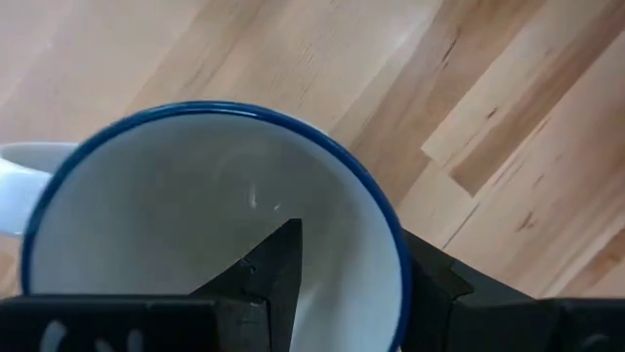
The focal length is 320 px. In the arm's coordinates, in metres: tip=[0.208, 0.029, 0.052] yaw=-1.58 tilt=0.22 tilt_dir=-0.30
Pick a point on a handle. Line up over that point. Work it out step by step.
Handle: at (31, 160)
Where the gripper would land: (325, 197)
Error right in the picture ≈ -0.150 m
Error up in the picture ≈ 0.022 m
Picture right, in the arm's axes = (cos(yaw), sin(yaw)) = (cos(-1.58), sin(-1.58)) = (-0.009, -1.000)
Picture up, in the arm's axes = (-sin(yaw), cos(yaw)) = (1.000, -0.009)
Move = error right × picture right + error up × picture up = -0.150 × (-0.009, -1.000) + 0.022 × (1.000, -0.009) = (0.023, 0.150) m
Goal = tip + move = (0.208, 0.029) + (0.023, 0.150) = (0.231, 0.179) m
Length of the move = √(0.023² + 0.150²) = 0.152 m
Already lined up (within 0.02 m)? 0.152 ≥ 0.02, so no
